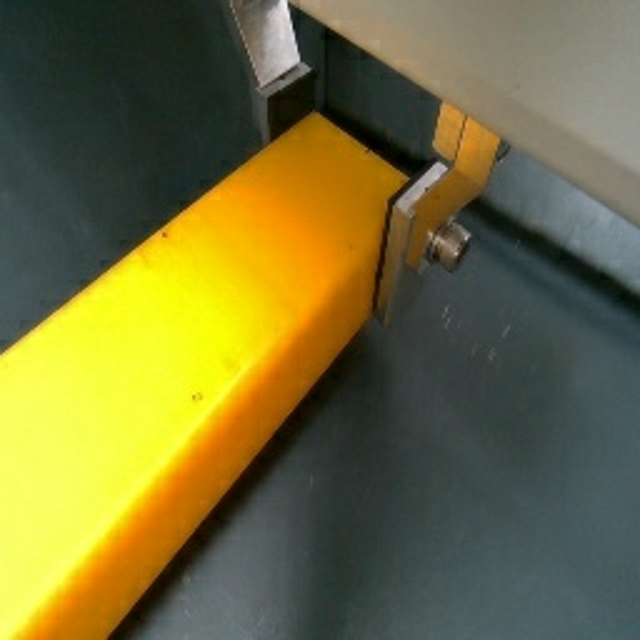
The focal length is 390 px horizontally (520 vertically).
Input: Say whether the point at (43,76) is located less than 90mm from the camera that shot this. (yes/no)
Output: No.
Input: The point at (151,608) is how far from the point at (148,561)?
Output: 26mm.
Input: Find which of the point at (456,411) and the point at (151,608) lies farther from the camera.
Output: The point at (456,411).
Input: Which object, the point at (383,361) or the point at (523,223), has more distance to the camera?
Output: The point at (523,223).
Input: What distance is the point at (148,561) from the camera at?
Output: 95mm.
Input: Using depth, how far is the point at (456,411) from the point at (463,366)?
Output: 16mm.
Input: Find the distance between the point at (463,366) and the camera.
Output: 155mm.
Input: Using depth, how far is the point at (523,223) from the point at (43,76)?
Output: 204mm.
